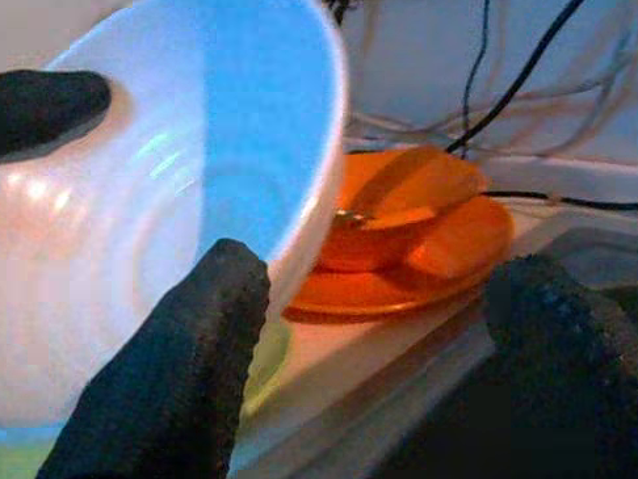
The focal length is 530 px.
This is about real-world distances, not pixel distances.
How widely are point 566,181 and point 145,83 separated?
37.3 centimetres

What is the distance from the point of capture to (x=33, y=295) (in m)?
0.198

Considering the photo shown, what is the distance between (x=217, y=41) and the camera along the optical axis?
0.665 ft

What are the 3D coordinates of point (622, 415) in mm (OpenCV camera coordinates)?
(37, 21, 62)

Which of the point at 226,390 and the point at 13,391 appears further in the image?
the point at 13,391

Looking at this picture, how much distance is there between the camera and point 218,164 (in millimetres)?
213

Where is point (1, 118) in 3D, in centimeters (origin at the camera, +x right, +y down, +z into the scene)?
(-12.1, -4.6, 20.3)

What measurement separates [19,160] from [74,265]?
5.0 centimetres

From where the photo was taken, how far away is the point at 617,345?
2.65 inches

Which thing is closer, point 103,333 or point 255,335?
point 255,335

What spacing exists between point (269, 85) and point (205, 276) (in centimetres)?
12.1

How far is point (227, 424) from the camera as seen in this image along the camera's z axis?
0.244 ft

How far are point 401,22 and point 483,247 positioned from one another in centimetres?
27.6

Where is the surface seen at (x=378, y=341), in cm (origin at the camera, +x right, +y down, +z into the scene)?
(3.4, 5.9, 30.1)

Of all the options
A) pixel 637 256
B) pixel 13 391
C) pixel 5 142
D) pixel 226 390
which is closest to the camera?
pixel 226 390

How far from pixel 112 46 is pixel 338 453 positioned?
19.3 centimetres

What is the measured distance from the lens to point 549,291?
0.082 metres

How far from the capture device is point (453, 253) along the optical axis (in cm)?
37.0

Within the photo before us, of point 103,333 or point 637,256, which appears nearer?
point 103,333

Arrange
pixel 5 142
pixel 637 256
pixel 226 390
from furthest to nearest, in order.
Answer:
1. pixel 637 256
2. pixel 5 142
3. pixel 226 390

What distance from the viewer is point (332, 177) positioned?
0.432 ft

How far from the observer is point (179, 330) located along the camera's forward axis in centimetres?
7.1
